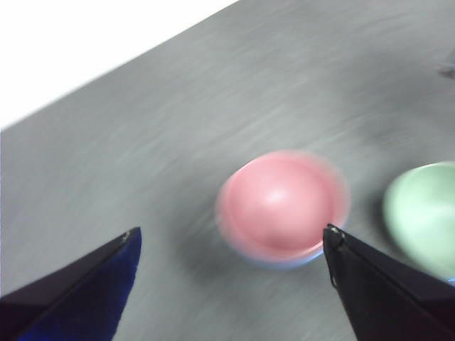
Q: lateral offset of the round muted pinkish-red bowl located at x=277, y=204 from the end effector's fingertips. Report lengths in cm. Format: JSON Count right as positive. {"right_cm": 6.7}
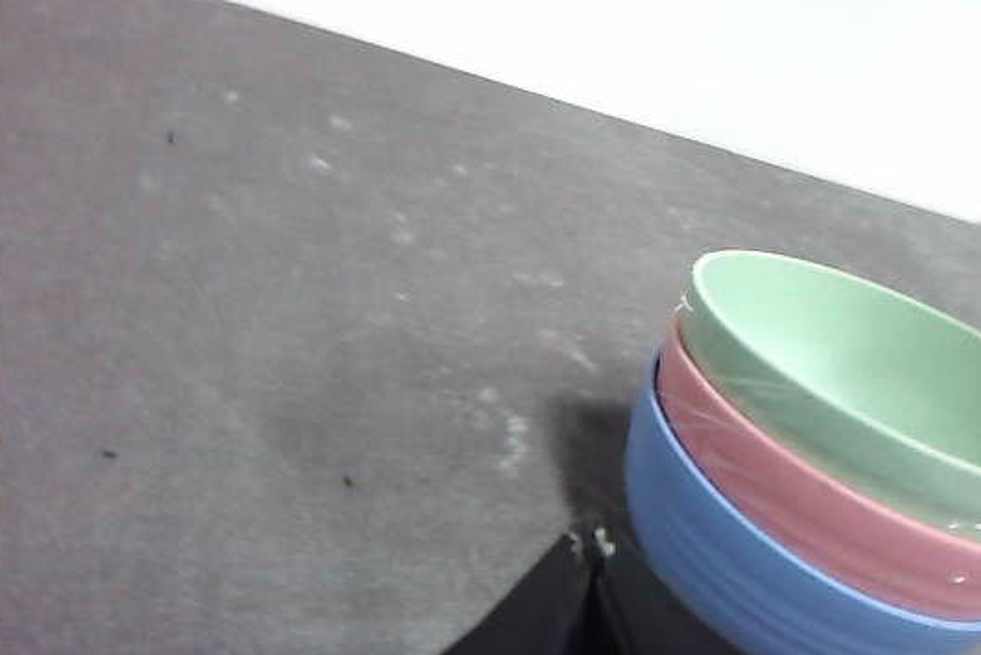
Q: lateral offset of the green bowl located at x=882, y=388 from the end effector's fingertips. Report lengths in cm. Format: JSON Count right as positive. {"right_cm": 12.3}
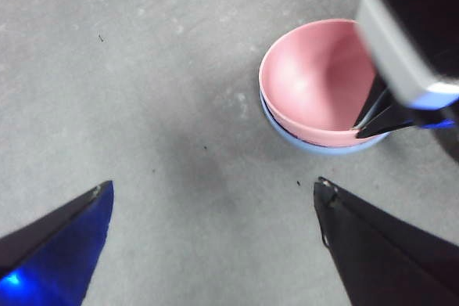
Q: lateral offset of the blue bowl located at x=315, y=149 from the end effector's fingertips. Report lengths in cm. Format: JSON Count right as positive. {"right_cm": 11.6}
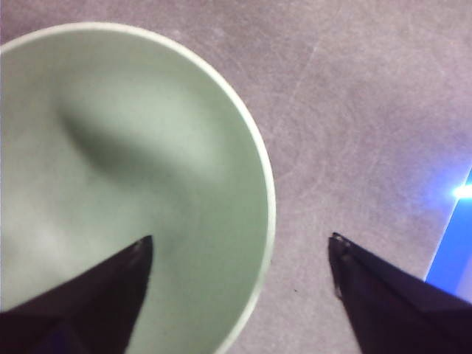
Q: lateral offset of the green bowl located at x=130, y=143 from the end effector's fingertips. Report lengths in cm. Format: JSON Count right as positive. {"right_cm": -6.8}
